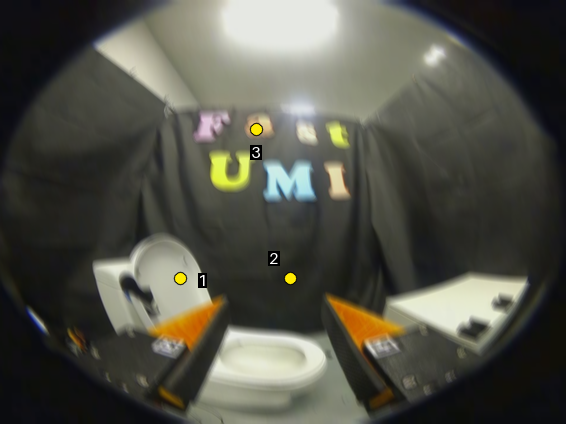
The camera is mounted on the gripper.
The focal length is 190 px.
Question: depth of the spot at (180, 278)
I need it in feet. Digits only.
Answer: 1.7

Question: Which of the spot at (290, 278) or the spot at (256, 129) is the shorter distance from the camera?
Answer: spot at (290, 278)

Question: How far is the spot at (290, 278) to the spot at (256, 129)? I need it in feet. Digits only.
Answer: 4.5

